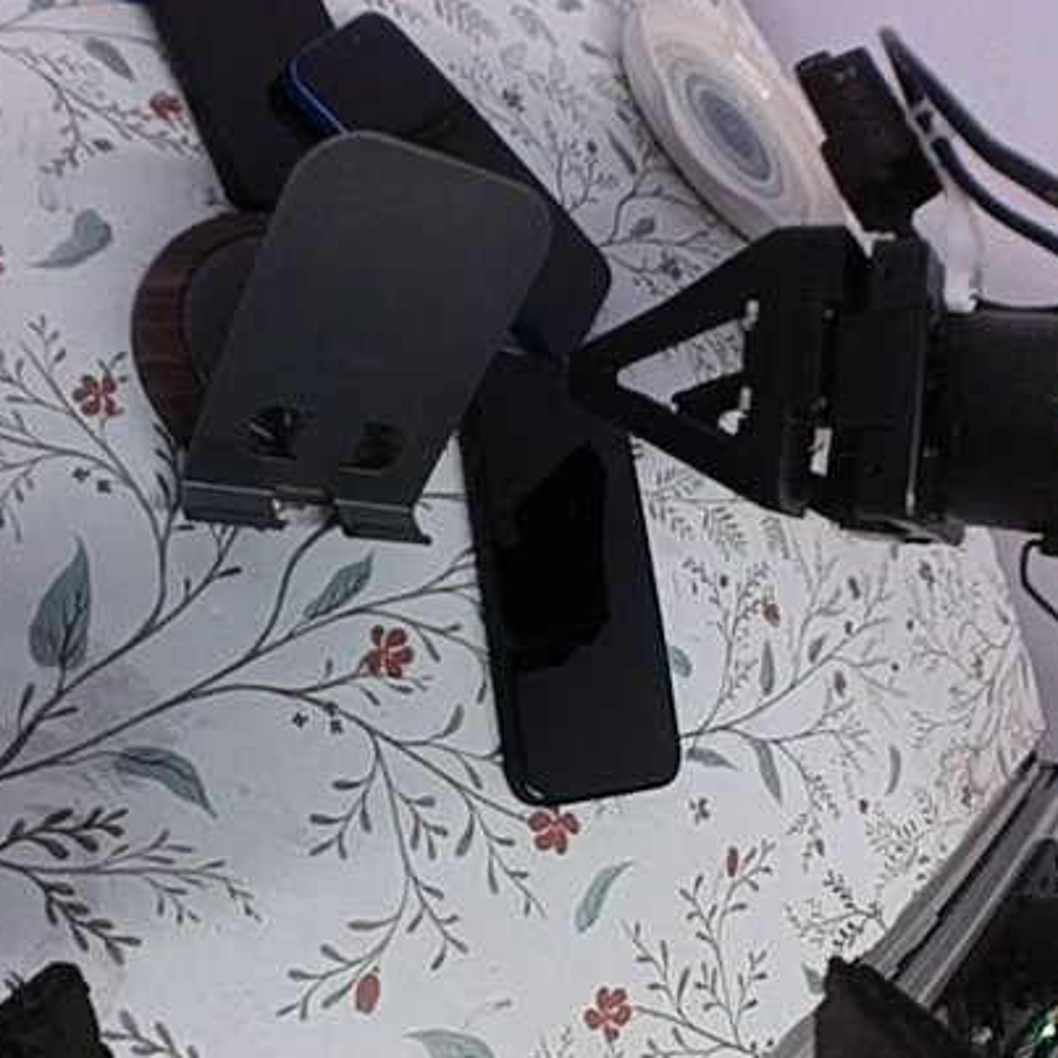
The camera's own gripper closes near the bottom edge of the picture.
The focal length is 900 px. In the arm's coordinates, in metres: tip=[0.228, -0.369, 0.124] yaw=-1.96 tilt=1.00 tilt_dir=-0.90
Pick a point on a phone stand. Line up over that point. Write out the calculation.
Phone stand: pixel (316, 347)
Going straight down, the gripper lands at: (147, 955)
Gap right in the picture ≈ 0.011 m
Gap up in the picture ≈ 0.135 m
Picture right, in the arm's axes = (cos(yaw), sin(yaw)) = (cos(-1.96), sin(-1.96)) = (-0.379, -0.925)
Picture up, in the arm's axes = (-sin(yaw), cos(yaw)) = (0.925, -0.379)
Move = gap right × picture right + gap up × picture up = 0.011 × (-0.379, -0.925) + 0.135 × (0.925, -0.379) = (0.121, -0.061) m
Target = tip + move = (0.228, -0.369) + (0.121, -0.061) = (0.349, -0.430) m
Length of the move = √(0.121² + (-0.061)²) = 0.136 m
Lined up before moving (within 0.02 m)? 0.136 ≥ 0.02, so no
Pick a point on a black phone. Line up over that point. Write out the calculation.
Black phone: pixel (234, 17)
Going straight down, the gripper lands at: (147, 955)
Gap right in the picture ≈ -0.022 m (measured parallel to the ground, though from here the point appears right of the landing spot)
Gap up in the picture ≈ 0.284 m
Picture right, in the arm's axes = (cos(yaw), sin(yaw)) = (cos(-1.96), sin(-1.96)) = (-0.379, -0.925)
Picture up, in the arm's axes = (-sin(yaw), cos(yaw)) = (0.925, -0.379)
Move = gap right × picture right + gap up × picture up = -0.022 × (-0.379, -0.925) + 0.284 × (0.925, -0.379) = (0.271, -0.087) m
Target = tip + move = (0.228, -0.369) + (0.271, -0.087) = (0.499, -0.456) m
Length of the move = √(0.271² + (-0.087)²) = 0.285 m
Lined up before moving (within 0.02 m)? 0.285 ≥ 0.02, so no
